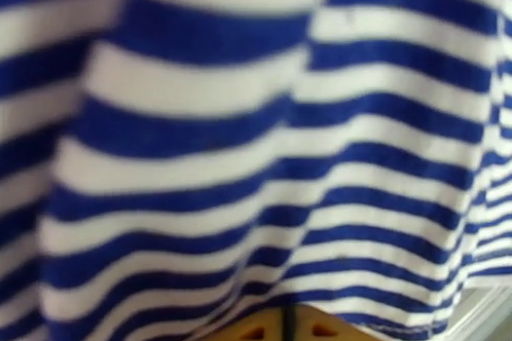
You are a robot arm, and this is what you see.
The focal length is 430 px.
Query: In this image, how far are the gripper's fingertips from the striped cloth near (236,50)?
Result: 2.8 in
